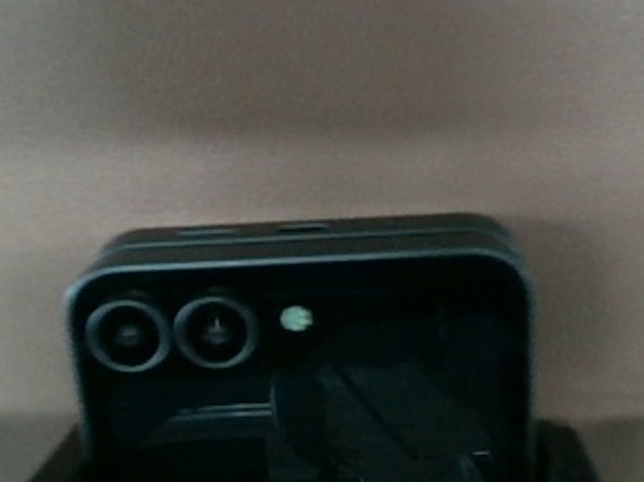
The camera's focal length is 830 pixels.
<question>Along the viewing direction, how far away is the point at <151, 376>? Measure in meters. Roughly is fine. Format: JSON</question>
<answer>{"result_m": 0.13}</answer>
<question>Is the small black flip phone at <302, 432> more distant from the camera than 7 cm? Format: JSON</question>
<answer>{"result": true}</answer>
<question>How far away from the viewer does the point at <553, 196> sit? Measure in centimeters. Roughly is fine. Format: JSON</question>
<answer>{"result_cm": 13}</answer>
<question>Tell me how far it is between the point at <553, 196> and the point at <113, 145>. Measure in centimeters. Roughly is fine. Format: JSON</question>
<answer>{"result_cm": 7}</answer>
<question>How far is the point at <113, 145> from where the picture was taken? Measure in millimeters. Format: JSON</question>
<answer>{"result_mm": 132}</answer>
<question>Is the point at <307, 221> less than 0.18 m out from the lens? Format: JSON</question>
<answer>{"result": true}</answer>
